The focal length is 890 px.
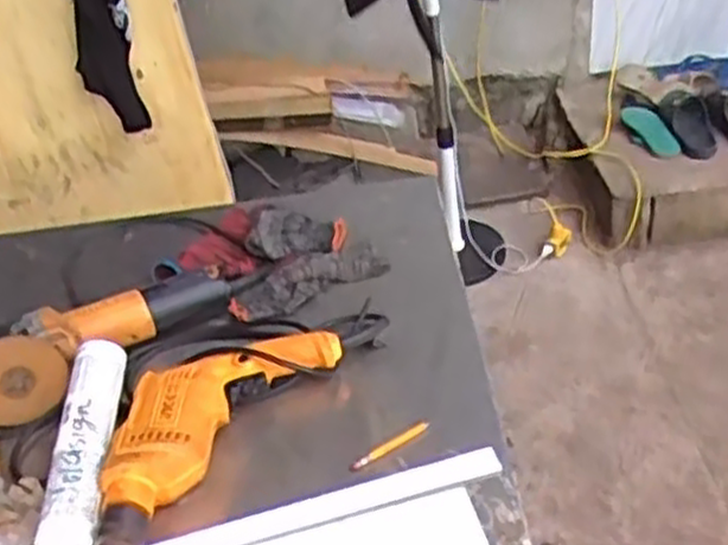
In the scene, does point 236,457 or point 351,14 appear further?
point 351,14

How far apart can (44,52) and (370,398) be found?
40.72 inches

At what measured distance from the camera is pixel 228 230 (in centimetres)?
113.4

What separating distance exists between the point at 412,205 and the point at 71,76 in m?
0.788

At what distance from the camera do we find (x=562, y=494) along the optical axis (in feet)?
5.350

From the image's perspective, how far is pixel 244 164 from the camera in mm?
2473

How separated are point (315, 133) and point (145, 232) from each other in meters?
1.130

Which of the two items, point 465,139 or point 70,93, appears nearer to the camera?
point 70,93

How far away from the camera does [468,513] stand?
2.463 ft

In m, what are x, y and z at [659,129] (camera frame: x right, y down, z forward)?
(0.772, -0.372, 2.293)

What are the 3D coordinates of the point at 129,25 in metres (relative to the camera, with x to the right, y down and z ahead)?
(-0.407, -0.430, 1.618)

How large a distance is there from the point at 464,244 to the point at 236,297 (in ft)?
4.109

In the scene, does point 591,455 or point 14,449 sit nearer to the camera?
point 14,449

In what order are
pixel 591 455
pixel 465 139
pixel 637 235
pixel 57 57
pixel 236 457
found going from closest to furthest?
pixel 236 457 → pixel 57 57 → pixel 591 455 → pixel 637 235 → pixel 465 139

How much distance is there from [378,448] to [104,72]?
42.43 inches

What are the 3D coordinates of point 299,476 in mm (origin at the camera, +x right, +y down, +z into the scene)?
(-61, 195, 837)

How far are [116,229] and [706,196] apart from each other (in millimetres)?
1520

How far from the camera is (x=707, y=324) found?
1977 mm

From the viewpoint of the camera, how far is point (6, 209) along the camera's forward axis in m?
1.682

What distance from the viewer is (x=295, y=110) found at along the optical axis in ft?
7.125

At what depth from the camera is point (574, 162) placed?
2339 mm

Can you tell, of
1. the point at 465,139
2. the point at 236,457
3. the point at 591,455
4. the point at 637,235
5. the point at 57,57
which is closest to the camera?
the point at 236,457

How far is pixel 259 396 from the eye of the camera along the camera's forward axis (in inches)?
34.67
